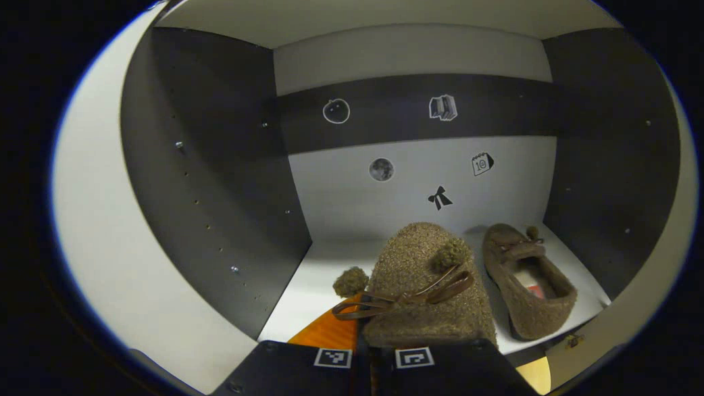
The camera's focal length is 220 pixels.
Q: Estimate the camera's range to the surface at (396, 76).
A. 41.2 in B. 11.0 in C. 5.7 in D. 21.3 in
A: B.
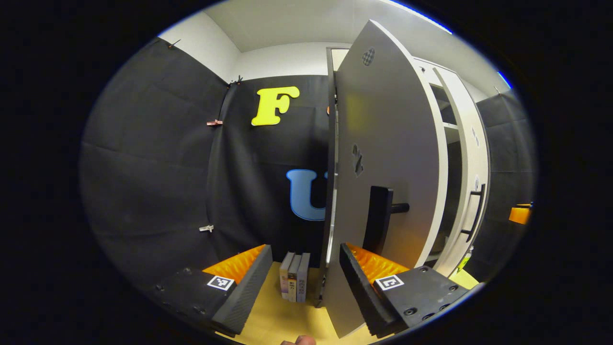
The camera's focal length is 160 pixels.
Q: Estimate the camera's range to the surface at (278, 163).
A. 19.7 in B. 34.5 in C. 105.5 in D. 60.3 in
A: B.
